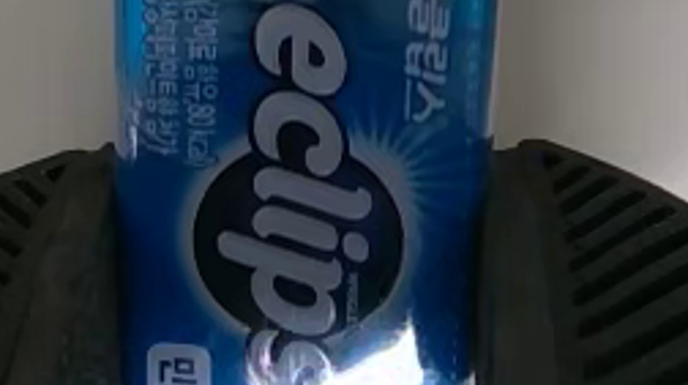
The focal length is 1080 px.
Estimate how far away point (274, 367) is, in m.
0.108
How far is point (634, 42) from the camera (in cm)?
13.6
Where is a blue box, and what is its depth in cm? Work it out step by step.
Pixel: (304, 23)
Edge pixels: (118, 225), (473, 240)
Apparent span = √((473 − 118)² + (240 − 225)²) = 355 px
Actual span ≈ 3.5 cm
Depth = focal length × actual span ÷ apparent span = 1080 × 3.5 ÷ 355 = 10.6 cm
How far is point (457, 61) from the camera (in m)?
0.102
